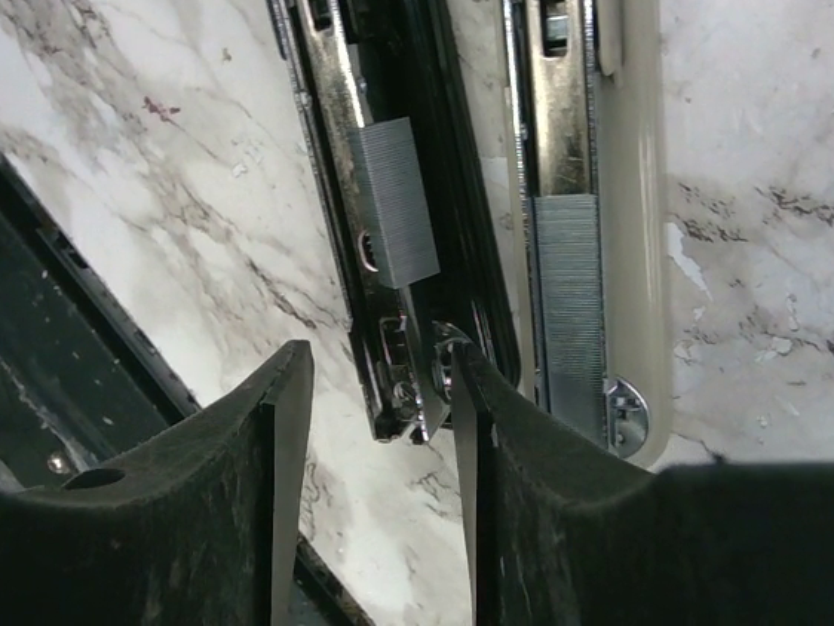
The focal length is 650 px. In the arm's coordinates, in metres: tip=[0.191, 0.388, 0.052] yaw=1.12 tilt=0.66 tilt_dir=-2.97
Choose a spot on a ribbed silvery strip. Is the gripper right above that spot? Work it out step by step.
Ribbed silvery strip: pixel (383, 147)
Where the gripper would land: (398, 342)
Error right in the image ≈ -0.002 m
Error up in the image ≈ 0.047 m
Image right, in the arm's axes = (cos(yaw), sin(yaw)) = (cos(1.12), sin(1.12)) = (0.436, 0.900)
Image up, in the arm's axes = (-sin(yaw), cos(yaw)) = (-0.900, 0.436)
Move = error right × image right + error up × image up = -0.002 × (0.436, 0.900) + 0.047 × (-0.900, 0.436) = (-0.043, 0.019) m
New position = tip + move = (0.191, 0.388) + (-0.043, 0.019) = (0.148, 0.407) m
Length of the move = √((-0.043)² + 0.019²) = 0.047 m
Lined up (within 0.02 m)? 0.047 ≥ 0.02, so no
